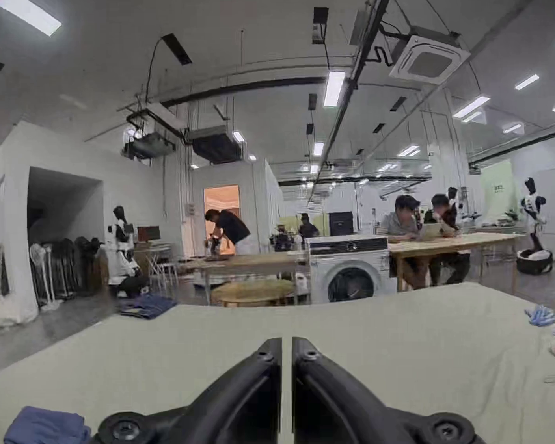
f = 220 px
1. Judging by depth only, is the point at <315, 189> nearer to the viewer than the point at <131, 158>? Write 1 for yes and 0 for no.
0
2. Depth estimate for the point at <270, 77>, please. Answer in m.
About 5.36 m.
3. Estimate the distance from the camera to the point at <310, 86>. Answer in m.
About 6.19 m.
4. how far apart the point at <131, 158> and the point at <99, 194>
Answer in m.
About 1.72 m.
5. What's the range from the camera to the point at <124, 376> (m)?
About 0.43 m.
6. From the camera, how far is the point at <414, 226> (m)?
About 2.15 m.
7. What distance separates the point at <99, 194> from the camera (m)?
About 3.98 m.
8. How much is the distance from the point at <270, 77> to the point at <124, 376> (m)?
About 6.59 m.
